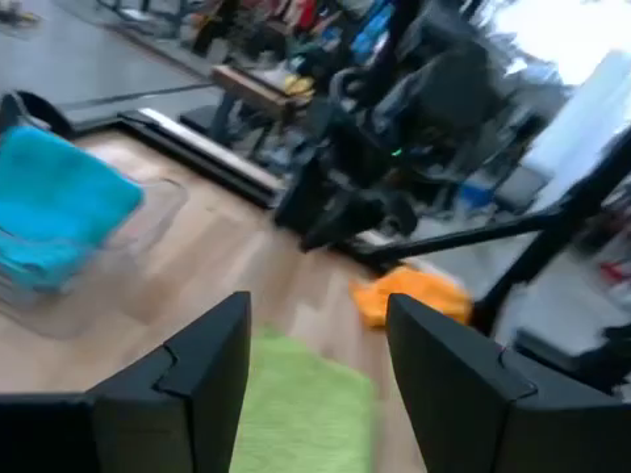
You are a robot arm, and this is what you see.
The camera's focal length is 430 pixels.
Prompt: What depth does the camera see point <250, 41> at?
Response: around 502.2 cm

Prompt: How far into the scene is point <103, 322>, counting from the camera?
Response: around 37.6 cm

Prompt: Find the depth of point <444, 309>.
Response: around 64.1 cm

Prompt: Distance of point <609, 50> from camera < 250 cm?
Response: no

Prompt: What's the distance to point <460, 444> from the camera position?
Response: around 7.3 cm

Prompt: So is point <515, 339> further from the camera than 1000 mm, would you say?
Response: no

